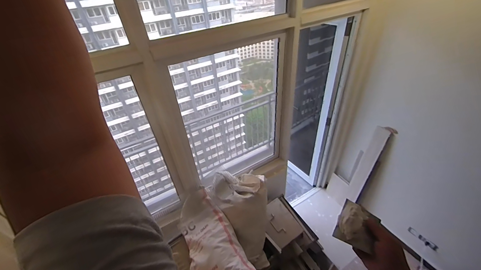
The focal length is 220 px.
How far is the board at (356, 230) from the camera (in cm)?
53.0
